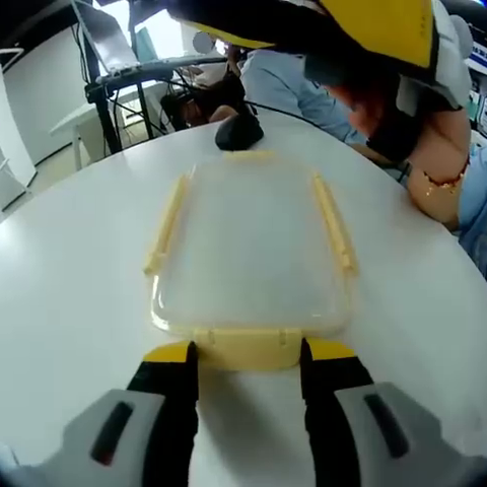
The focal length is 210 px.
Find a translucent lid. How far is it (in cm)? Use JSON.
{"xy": [251, 263], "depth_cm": 16.0}
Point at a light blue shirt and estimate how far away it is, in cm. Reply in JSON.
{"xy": [273, 78], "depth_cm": 44.0}
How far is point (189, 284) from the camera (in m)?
0.150
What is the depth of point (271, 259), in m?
0.161
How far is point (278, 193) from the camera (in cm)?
21.1
